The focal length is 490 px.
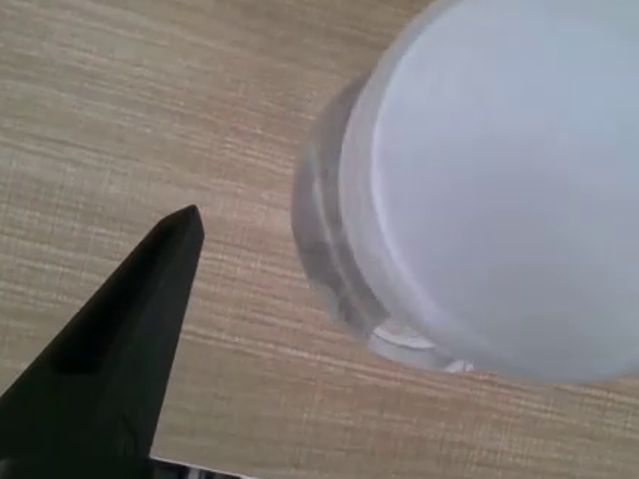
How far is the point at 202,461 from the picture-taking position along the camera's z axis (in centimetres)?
22.9

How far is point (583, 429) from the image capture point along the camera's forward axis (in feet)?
0.748

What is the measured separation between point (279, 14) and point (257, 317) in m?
0.144

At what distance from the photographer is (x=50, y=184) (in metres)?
0.234

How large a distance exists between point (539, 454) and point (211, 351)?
165mm

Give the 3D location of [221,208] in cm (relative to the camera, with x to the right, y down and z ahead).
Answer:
(-4.5, -1.5, 23.3)

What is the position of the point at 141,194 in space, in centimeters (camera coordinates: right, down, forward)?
(-8.2, -2.1, 23.4)

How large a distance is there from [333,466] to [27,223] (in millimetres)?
181

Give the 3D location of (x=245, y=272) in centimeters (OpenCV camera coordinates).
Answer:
(-3.4, 1.5, 23.1)

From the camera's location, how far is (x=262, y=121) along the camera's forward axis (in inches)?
9.20

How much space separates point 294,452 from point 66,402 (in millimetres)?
174

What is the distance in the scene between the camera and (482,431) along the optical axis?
0.228 meters

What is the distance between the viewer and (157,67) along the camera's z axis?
236 mm

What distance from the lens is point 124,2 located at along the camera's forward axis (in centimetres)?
23.8

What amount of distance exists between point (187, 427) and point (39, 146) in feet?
0.481

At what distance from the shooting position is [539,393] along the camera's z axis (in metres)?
0.228

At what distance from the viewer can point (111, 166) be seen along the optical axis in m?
0.234

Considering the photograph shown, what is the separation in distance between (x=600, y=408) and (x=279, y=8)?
24.8cm
